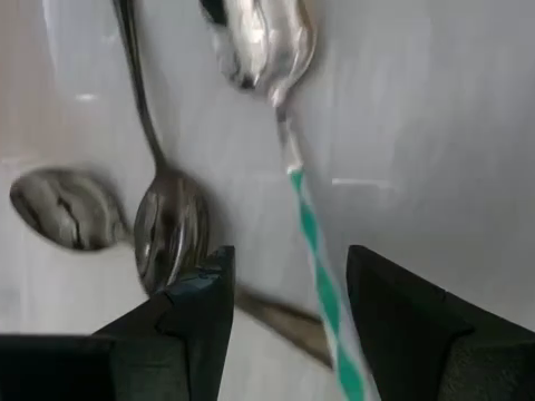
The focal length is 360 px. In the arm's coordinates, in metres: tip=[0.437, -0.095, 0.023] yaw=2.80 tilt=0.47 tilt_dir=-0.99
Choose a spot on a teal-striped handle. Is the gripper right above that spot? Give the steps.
Teal-striped handle: at (310, 227)
Going straight down, the gripper lands at: (306, 252)
Error right in the image ≈ 0.002 m
Error up in the image ≈ 0.009 m
Image right, in the arm's axes = (cos(yaw), sin(yaw)) = (cos(2.80), sin(2.80)) = (-0.942, 0.335)
Image up, in the arm's axes = (-sin(yaw), cos(yaw)) = (-0.335, -0.942)
Move = error right × image right + error up × image up = 0.002 × (-0.942, 0.335) + 0.009 × (-0.335, -0.942) = (-0.005, -0.008) m
Target = tip + move = (0.437, -0.095) + (-0.005, -0.008) = (0.432, -0.103) m
Distance to move = √((-0.005)² + (-0.008)²) = 0.009 m
Lined up (within 0.02 m)? 0.009 < 0.02, so yes
